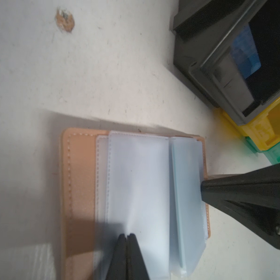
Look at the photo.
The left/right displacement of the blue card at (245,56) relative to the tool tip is 4.7 inches right.
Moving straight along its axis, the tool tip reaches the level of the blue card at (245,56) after 4.3 inches.
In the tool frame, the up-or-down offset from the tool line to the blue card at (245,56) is 3.8 inches up.
